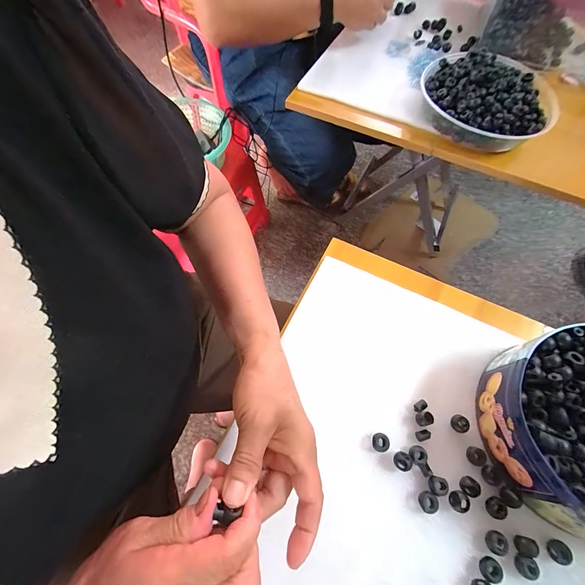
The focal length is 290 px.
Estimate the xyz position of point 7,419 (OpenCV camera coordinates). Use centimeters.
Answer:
(-14.5, 6.4, 15.0)

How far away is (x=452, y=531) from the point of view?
0.915 ft

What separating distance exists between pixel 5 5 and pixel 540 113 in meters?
0.71

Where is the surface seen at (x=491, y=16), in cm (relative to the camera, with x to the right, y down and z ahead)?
(41.7, -57.8, 61.7)

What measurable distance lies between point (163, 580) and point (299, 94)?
725 mm

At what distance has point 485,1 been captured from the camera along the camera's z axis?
0.80 meters

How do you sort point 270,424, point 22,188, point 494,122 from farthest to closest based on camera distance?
point 494,122 > point 270,424 > point 22,188

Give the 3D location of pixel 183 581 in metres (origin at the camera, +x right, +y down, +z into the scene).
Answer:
(-0.060, 0.160, 0.163)

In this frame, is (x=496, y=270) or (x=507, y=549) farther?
(x=496, y=270)

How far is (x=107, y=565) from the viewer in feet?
0.58

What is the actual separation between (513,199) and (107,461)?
1445mm

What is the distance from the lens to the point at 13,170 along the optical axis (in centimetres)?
13.5

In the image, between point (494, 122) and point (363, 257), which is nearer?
point (363, 257)

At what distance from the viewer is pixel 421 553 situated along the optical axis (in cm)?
27.3

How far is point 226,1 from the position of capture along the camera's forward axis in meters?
0.56

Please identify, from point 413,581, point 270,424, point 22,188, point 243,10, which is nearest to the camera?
point 22,188

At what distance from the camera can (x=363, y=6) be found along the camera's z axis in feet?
1.85

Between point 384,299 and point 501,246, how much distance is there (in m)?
0.90

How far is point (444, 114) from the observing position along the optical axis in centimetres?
49.8

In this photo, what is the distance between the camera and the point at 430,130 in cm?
54.2

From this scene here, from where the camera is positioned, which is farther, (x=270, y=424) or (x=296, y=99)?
(x=296, y=99)

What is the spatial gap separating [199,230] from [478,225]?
1.11 m

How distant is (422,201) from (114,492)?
1094 mm
